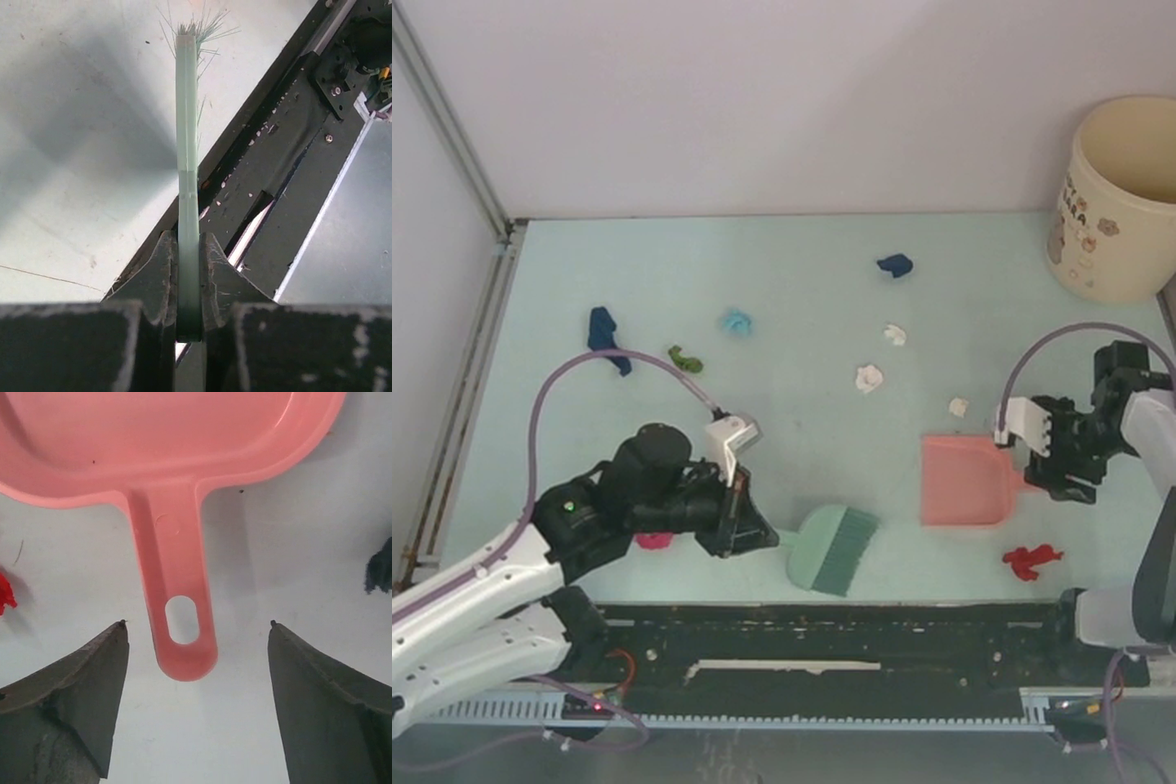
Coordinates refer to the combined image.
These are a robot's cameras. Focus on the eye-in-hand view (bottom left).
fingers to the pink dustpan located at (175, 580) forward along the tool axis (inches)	0.5
